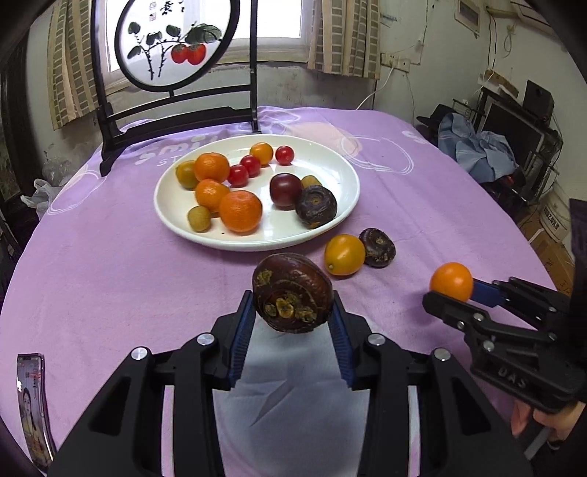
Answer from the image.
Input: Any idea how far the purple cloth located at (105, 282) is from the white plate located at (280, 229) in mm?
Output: 207 millimeters
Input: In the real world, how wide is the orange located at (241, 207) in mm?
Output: 42 millimeters
